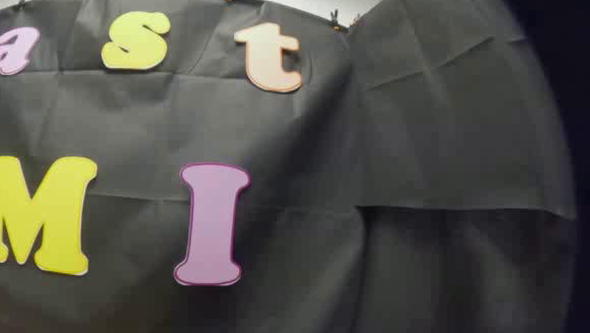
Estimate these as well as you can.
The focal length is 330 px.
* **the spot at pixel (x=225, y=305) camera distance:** 741 mm
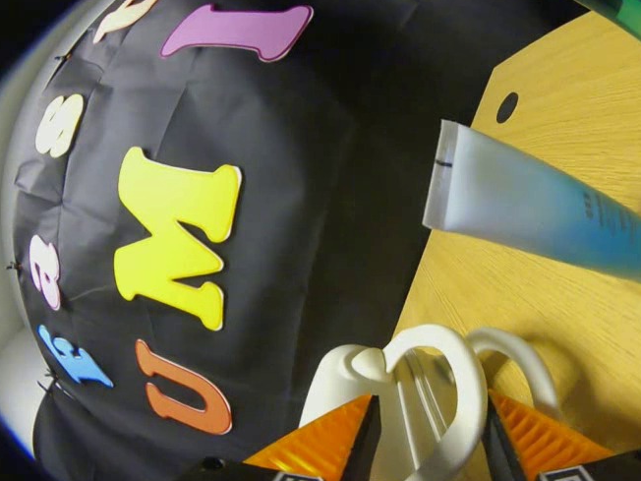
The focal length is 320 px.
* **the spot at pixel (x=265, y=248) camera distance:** 503 mm
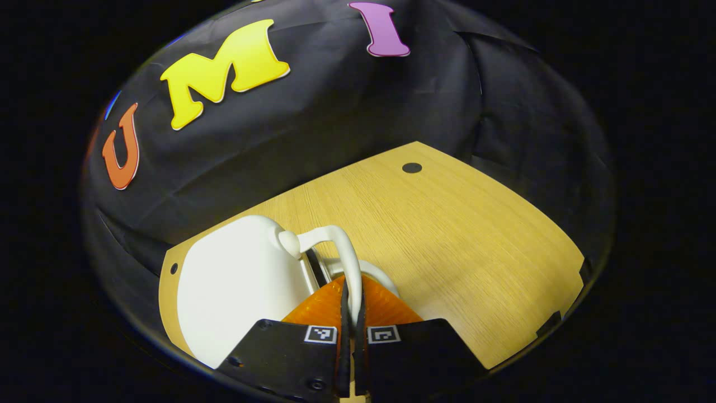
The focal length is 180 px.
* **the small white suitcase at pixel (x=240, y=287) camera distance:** 106 mm
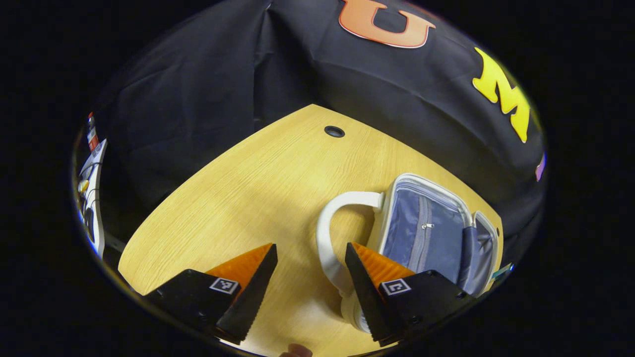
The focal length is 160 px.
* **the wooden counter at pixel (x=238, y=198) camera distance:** 185 mm
